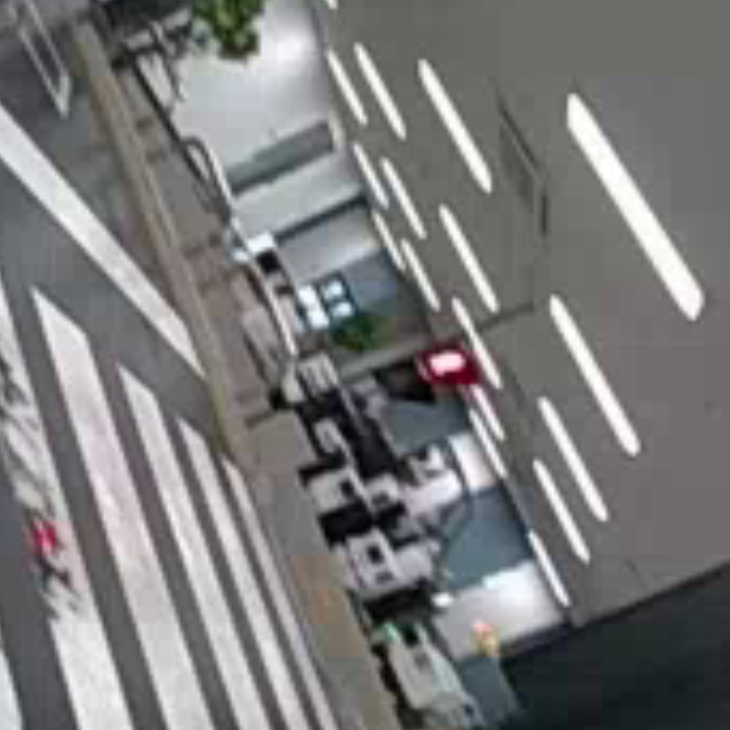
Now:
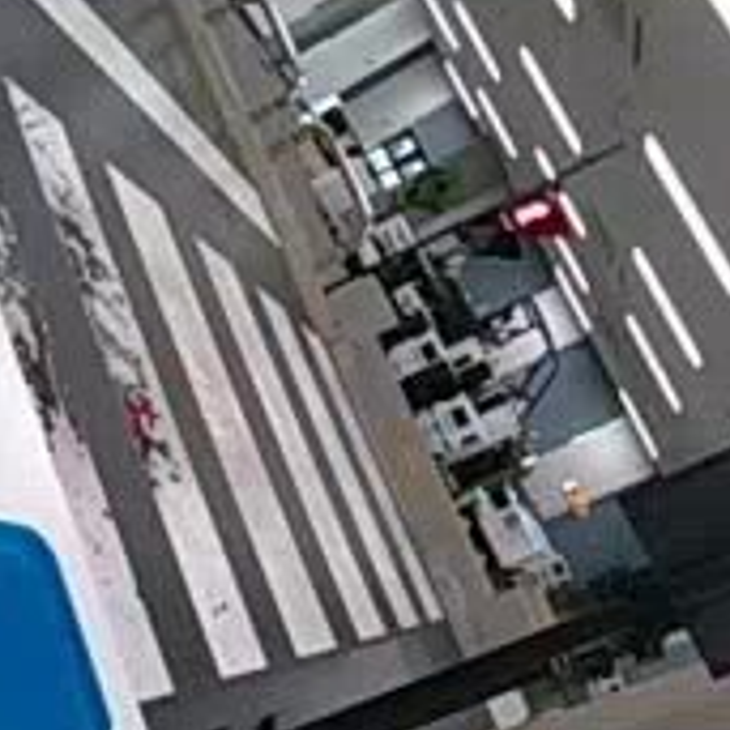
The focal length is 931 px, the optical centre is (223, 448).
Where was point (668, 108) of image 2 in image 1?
[570, 275]
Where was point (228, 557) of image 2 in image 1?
[124, 692]
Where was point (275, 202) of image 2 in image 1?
[203, 336]
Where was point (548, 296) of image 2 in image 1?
[464, 439]
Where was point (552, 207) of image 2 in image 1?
[467, 358]
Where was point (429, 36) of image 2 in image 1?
[359, 189]
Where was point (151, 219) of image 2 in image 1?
[74, 347]
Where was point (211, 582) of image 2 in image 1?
[103, 718]
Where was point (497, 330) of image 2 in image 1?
[414, 469]
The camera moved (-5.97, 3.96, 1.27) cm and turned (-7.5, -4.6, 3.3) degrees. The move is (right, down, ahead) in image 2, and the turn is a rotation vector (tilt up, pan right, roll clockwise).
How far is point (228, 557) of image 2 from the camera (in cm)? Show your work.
Match in image 1: (124, 692)
Lens distortion: small
Without the rotation = (124, 692) rotated by (7.5, 4.6, -3.3) degrees = (211, 568)
Disparity in x = 211 - 228 = -17 px
Pixels from centre = 211 - 223 = -12 px
Depth = (focal length * move right - pixels from centre * move ahead) / disparity = (931 * (-5.97) - (-12) * 1.27) / (-17) = (-5558.07 - (-15.24)) / (-17) = -5542.83 / (-17) = 326.0 cm
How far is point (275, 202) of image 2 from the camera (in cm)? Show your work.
Match in image 1: (203, 336)
Lens distortion: small
Without the rotation = (203, 336) rotated by (7.5, 4.6, -3.3) degrees = (268, 209)
Disparity in x = 268 - 275 = -7 px, too small to triangulate
Depth by eye: about 720.7 cm
